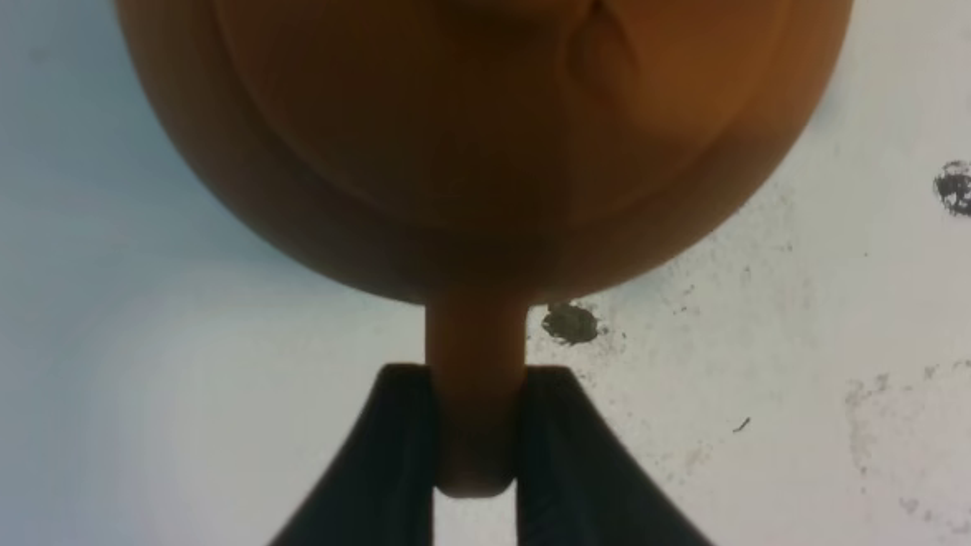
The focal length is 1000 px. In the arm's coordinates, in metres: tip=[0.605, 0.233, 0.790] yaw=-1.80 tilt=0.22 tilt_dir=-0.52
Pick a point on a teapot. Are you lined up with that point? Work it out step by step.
Teapot: pixel (482, 4)
Going straight down, the gripper lands at: (484, 403)
Gap right in the picture: about -0.001 m
Gap up in the picture: about 0.049 m
Picture right, in the arm's axes = (cos(yaw), sin(yaw)) = (cos(-1.80), sin(-1.80)) = (-0.227, -0.974)
Picture up, in the arm's axes = (-sin(yaw), cos(yaw)) = (0.974, -0.227)
Move = gap right * picture right + gap up * picture up = -0.001 * (-0.227, -0.974) + 0.049 * (0.974, -0.227) = (0.048, -0.010) m
Goal = tip + move = (0.605, 0.233) + (0.048, -0.010) = (0.653, 0.223) m
Distance to move = sqrt(0.048^2 + (-0.010)^2) = 0.049 m
Lined up (within 0.02 m)? 0.049 >= 0.02, so no
